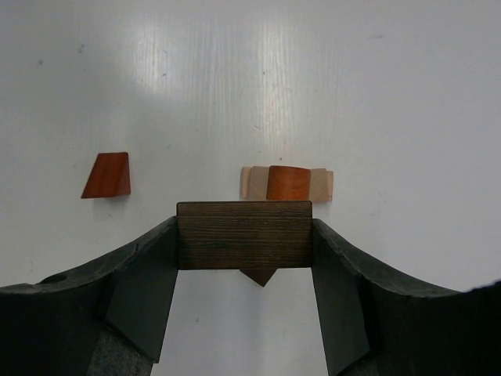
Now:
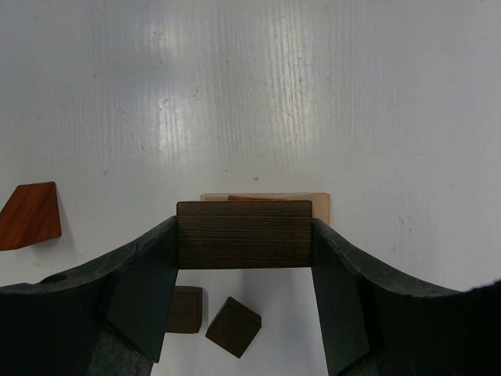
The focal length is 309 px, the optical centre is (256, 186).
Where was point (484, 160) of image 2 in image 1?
[436, 155]
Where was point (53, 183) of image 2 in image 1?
[126, 153]
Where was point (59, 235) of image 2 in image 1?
[129, 193]
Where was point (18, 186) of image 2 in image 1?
[99, 154]
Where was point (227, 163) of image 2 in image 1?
[260, 146]
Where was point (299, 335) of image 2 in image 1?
[305, 274]
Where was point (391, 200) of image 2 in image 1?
[373, 179]
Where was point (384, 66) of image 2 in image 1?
[374, 85]
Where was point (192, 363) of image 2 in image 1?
[226, 293]
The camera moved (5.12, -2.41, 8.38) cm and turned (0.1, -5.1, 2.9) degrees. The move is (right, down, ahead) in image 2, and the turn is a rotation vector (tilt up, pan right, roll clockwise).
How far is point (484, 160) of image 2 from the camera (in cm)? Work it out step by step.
In image 1: (436, 155)
Lens distortion: small
With the camera's turn undone = (436, 155) rotated by (-0.1, 5.1, -2.9) degrees = (473, 143)
Shift in y = 143 - 160 = -17 px
Pixels from centre = 143 - 186 = -43 px
Depth = (focal length · move down - pixels from centre · move ahead) / shift = (309 · (-2.41) - (-43) · 8.38) / (-17) = (-744.69 - (-360.34)) / (-17) = -384.35 / (-17) = 22.6 cm
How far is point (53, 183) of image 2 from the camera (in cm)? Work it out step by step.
In image 1: (126, 153)
Lens distortion: small
With the camera's turn undone = (126, 153) rotated by (-0.1, 5.1, -2.9) degrees = (156, 160)
Shift in x = 156 - 53 = 103 px
Pixels from centre = 156 - 256 = -100 px
Depth = (focal length · move right - pixels from centre · move ahead) / shift = (309 · 5.12 - (-100) · 8.38) / 103 = (1582.08 - (-838)) / 103 = 2420.08 / 103 = 23.5 cm
